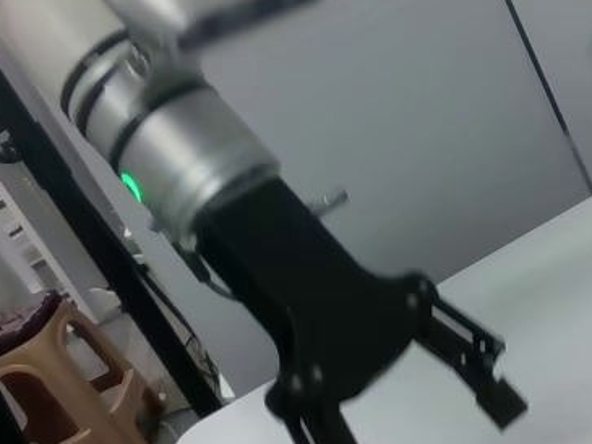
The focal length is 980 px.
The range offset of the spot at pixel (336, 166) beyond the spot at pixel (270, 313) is 44.2 centimeters.
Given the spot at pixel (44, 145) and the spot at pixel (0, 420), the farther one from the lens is the spot at pixel (44, 145).
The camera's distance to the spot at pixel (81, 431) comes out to 247.7 centimeters.
